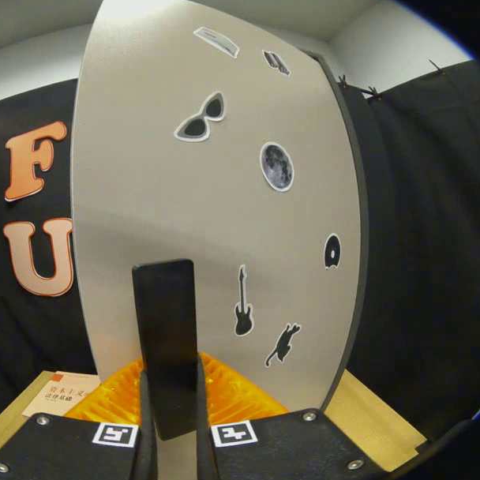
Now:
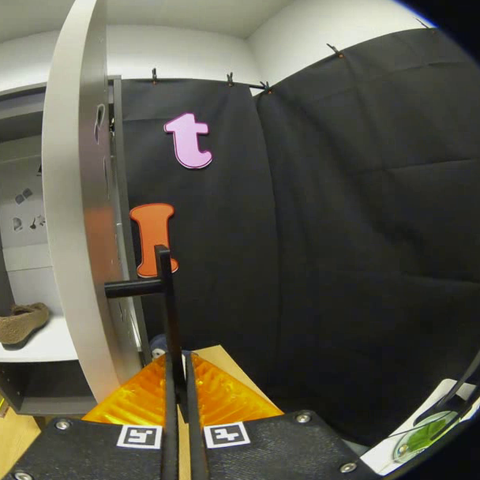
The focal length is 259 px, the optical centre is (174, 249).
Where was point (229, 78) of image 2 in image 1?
[342, 80]
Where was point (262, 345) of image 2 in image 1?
[366, 361]
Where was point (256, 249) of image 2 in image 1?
[380, 259]
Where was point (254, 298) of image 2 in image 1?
[371, 312]
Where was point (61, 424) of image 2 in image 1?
on the gripper
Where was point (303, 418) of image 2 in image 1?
on the gripper
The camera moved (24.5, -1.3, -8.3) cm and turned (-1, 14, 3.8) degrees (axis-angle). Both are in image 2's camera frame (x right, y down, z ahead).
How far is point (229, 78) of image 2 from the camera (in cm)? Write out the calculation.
Same point in image 1: (342, 80)
Lens distortion: too large to triangulate
Depth by eye ~ 91.8 cm
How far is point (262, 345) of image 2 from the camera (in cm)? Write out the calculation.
Same point in image 1: (366, 361)
Lens distortion: too large to triangulate
Depth by eye ~ 104.2 cm
